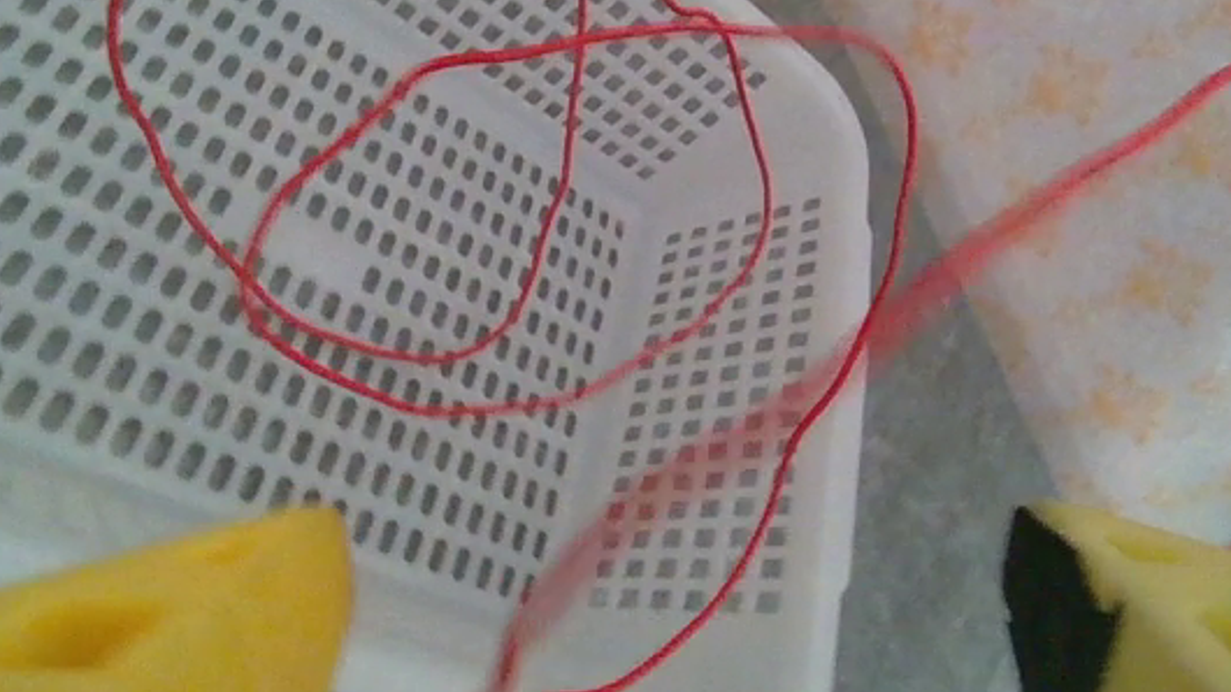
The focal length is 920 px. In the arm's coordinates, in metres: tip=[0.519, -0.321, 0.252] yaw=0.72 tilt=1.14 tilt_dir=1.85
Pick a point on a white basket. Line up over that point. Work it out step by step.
White basket: pixel (697, 268)
Where the gripper would land: (114, 658)
Gap right in the picture ≈ 0.180 m
Gap up in the picture ≈ 0.156 m
Picture right, in the arm's axes = (cos(yaw), sin(yaw)) = (cos(0.72), sin(0.72)) = (0.752, 0.659)
Picture up, in the arm's axes = (-sin(yaw), cos(yaw)) = (-0.659, 0.752)
Move = gap right · picture right + gap up · picture up = 0.180 · (0.752, 0.659) + 0.156 · (-0.659, 0.752) = (0.033, 0.236) m
Target = tip + move = (0.519, -0.321) + (0.033, 0.236) = (0.552, -0.085) m
Distance to move = √(0.033² + 0.236²) = 0.238 m
Lined up to begin with (within 0.02 m)? 0.238 ≥ 0.02, so no
